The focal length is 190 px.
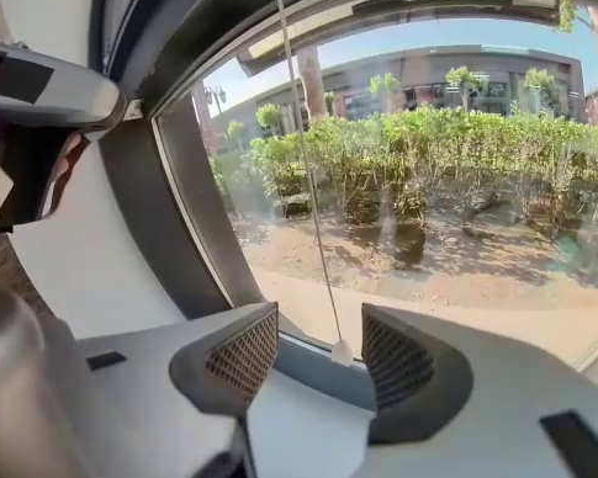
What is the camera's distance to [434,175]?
890 mm

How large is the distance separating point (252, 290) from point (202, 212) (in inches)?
13.68

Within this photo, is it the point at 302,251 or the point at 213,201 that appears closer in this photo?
the point at 213,201

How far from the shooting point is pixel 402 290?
0.738 m

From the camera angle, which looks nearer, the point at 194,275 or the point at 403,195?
the point at 194,275

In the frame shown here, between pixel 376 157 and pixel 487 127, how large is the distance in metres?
0.699

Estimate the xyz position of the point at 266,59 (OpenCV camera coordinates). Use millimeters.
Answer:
(-106, -495, 384)

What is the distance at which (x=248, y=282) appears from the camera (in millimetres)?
677

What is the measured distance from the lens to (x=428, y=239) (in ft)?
3.012

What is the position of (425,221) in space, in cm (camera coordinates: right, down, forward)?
(81.6, -9.8, 103.9)

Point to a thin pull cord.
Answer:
(302, 143)

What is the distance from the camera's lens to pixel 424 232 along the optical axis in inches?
38.47

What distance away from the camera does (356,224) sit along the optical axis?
120.4 centimetres

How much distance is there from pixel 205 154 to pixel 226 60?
334 mm

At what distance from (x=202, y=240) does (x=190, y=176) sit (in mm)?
164

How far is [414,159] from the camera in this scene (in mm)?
880

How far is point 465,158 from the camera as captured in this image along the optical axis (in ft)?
2.625
